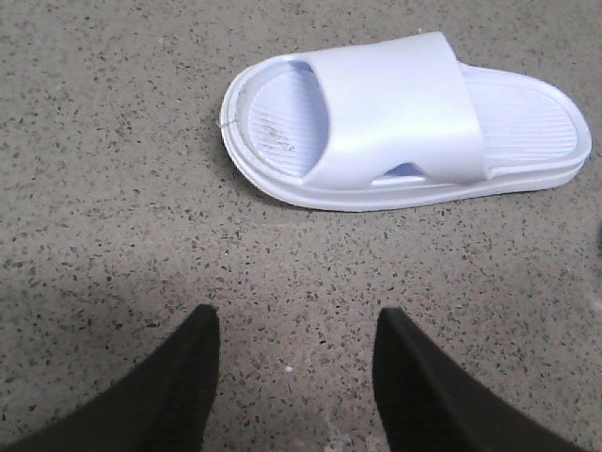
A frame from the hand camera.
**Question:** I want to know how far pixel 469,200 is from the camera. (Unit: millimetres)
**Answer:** The camera is 286 mm from pixel 469,200.

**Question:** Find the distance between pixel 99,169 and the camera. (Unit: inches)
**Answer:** Depth: 9.0 in.

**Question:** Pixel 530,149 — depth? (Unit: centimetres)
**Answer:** Around 28.3 cm.

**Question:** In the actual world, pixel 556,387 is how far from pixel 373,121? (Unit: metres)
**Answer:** 0.173 m or so.

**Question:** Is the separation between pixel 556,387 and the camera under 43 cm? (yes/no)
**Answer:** yes

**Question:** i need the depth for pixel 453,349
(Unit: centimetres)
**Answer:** Looks like 24.2 cm.

